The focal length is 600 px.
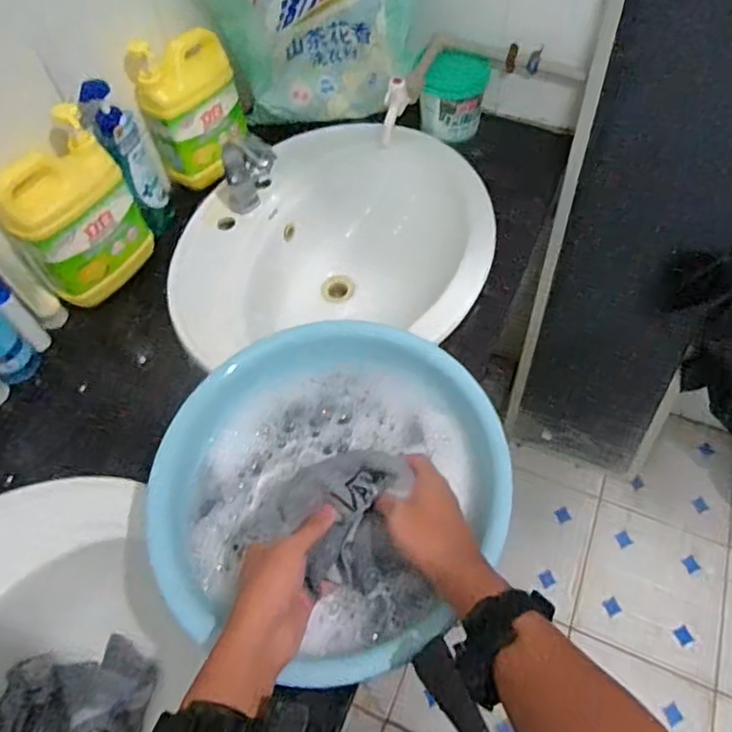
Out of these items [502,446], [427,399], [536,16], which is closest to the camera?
[502,446]

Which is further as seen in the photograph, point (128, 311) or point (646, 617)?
point (646, 617)

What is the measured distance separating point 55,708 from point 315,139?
0.802 meters

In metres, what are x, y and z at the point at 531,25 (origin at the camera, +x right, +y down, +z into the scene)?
(0.266, -0.547, 0.870)

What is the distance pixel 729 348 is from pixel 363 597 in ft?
2.742

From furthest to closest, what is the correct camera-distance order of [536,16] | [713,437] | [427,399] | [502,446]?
[713,437] → [536,16] → [427,399] → [502,446]

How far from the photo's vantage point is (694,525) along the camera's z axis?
1.407 m

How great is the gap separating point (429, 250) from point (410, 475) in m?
0.531

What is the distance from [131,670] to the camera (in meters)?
0.700

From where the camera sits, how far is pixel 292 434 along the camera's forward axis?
67.1cm

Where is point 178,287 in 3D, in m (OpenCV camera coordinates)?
(-0.255, -0.115, 0.849)

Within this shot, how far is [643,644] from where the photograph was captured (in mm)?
1280

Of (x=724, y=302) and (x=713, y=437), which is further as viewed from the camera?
(x=713, y=437)

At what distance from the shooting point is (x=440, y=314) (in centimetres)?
80.6

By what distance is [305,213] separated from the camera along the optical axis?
3.259 feet

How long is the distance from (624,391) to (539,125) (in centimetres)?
58.4

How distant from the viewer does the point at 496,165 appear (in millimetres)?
1083

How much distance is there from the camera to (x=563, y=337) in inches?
48.51

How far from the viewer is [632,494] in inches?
57.88

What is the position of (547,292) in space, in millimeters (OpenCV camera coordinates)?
(374, -153, 1177)

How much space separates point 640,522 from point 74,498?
121.3 centimetres

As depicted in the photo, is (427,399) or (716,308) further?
(716,308)

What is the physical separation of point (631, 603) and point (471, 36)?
1.202 metres
